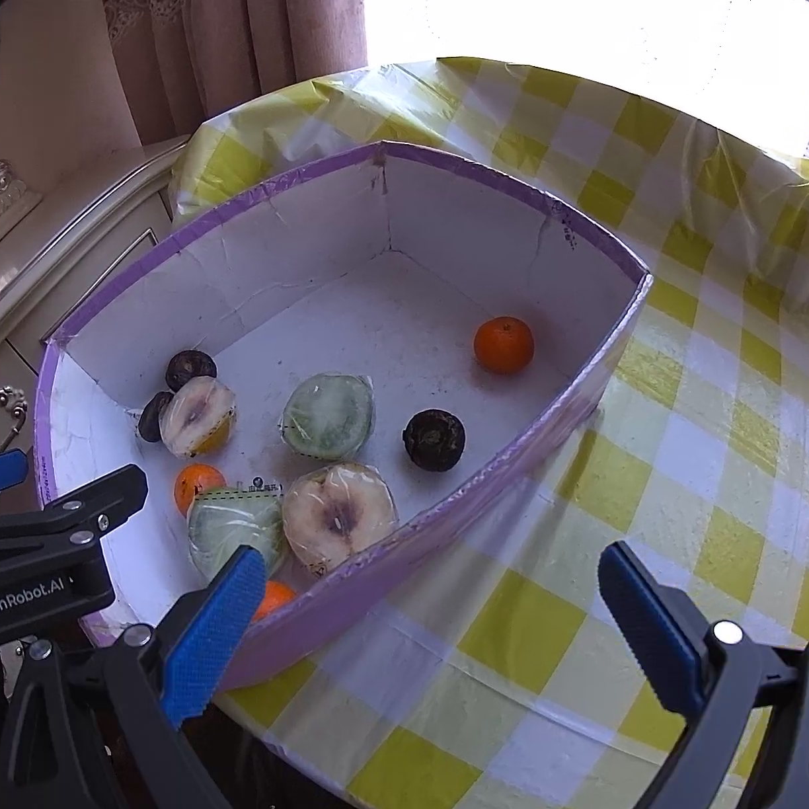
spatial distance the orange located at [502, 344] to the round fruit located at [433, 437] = 8.3 cm
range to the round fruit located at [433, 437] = 24.4 cm
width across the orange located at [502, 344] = 4.2 cm
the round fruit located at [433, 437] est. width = 3.8 cm
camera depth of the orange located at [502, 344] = 27.1 cm
